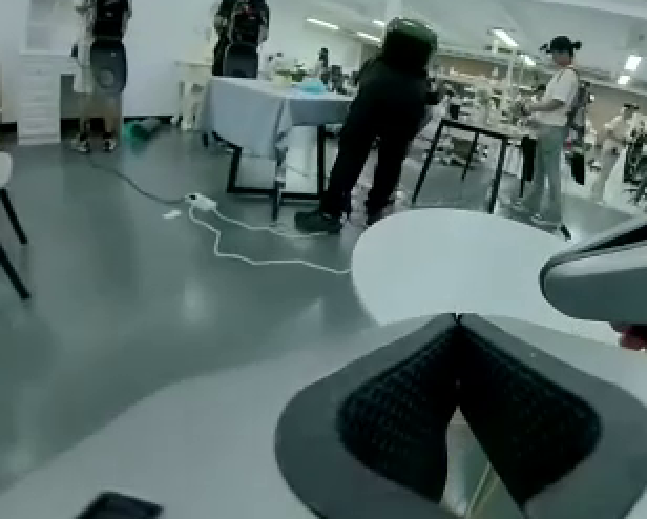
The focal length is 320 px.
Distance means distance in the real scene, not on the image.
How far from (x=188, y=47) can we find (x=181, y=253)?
131.00 inches

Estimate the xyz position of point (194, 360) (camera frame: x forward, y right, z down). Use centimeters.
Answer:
(124.0, -46.9, 36.8)

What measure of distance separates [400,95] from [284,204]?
3.838ft

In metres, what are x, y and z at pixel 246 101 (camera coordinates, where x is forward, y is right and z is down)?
(1.757, -0.488, -0.857)

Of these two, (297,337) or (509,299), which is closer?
(509,299)

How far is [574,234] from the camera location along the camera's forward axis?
7.694 ft

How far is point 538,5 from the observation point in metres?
2.64

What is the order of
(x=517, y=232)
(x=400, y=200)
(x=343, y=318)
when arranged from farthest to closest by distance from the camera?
(x=400, y=200) > (x=343, y=318) > (x=517, y=232)

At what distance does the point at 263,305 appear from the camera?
1508mm

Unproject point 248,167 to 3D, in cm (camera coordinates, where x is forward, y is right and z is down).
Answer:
(298.2, -71.1, -80.6)

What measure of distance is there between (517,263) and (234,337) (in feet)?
3.62

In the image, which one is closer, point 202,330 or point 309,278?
point 202,330

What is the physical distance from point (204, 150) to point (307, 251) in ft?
6.62

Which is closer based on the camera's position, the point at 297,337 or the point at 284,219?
the point at 297,337

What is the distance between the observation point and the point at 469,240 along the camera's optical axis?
2.038 ft

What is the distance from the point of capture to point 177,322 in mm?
1382

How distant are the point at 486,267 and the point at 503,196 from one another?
2.98 m

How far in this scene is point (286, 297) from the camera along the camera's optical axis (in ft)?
5.13

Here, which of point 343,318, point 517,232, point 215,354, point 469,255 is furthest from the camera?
point 343,318

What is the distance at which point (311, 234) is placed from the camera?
2.06 meters

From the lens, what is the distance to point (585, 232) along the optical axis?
7.827 feet

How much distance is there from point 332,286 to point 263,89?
1179mm

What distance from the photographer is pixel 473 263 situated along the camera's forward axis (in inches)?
21.58
